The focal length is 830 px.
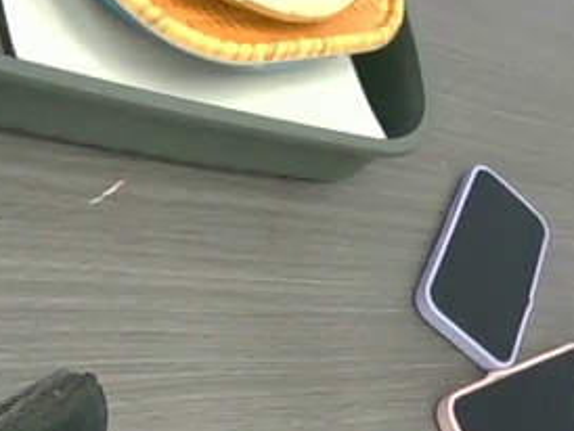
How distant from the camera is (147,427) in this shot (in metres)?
0.358

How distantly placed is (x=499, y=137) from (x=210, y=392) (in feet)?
1.149

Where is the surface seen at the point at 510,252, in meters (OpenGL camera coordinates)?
(0.149, -0.025, -0.540)

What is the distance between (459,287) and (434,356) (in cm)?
4.9

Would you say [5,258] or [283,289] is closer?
[5,258]

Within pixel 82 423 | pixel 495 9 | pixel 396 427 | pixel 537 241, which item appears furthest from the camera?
pixel 495 9

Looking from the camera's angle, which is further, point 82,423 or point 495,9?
point 495,9

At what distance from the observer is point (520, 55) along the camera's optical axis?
0.715 metres

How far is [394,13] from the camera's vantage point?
48.1 cm

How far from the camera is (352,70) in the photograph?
0.506m

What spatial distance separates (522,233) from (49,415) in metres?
0.477

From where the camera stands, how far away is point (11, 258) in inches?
14.53

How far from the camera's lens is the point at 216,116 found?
1.278 ft

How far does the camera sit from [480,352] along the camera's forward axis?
1.563 feet

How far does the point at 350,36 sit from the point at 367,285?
13.8 cm

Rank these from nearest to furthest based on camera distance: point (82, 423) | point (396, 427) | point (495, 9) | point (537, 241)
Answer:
point (82, 423), point (396, 427), point (537, 241), point (495, 9)

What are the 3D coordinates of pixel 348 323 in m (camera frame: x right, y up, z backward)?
(0.034, -0.060, -0.449)

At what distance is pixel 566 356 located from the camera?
0.515 metres

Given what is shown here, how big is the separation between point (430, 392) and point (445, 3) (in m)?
0.366

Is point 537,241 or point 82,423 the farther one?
point 537,241

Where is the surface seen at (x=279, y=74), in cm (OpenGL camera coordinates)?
(-0.3, 7.7, -46.7)

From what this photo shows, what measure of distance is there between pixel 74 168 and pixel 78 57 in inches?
2.07

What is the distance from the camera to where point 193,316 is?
1.313 ft
